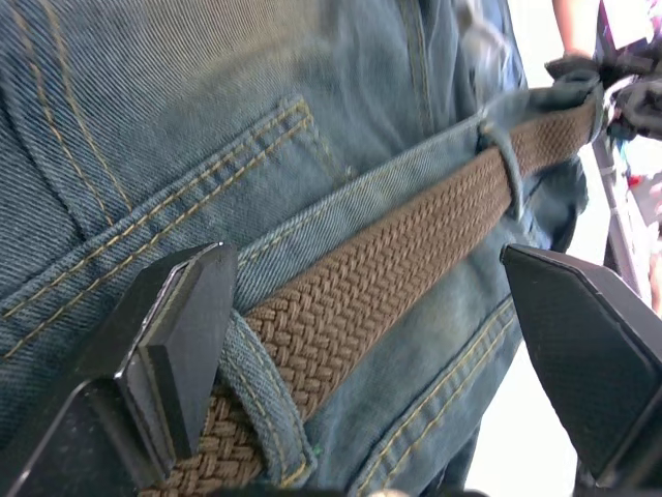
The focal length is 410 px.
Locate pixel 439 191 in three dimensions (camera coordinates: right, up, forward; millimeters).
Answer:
(42, 22, 158)

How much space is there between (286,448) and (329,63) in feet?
0.420

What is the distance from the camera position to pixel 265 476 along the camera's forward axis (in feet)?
0.300

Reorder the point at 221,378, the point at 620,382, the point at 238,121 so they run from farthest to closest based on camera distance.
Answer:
the point at 238,121, the point at 221,378, the point at 620,382

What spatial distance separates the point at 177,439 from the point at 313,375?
4.2 cm

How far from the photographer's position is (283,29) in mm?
137

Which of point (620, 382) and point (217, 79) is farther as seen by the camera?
point (217, 79)

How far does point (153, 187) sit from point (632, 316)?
0.101 meters

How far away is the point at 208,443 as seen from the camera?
3.35 inches

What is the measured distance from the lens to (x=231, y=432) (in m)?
0.089

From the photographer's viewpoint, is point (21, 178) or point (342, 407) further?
point (342, 407)

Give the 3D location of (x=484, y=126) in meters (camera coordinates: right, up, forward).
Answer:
(0.076, 0.060, 0.201)

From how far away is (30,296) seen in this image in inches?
3.09

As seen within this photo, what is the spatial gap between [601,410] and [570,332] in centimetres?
1.4

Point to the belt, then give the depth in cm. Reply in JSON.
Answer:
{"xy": [383, 280], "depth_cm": 12.9}

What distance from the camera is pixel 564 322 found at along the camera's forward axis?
77 mm

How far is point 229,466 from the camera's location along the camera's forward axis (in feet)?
0.284

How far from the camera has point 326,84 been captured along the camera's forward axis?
0.486 ft
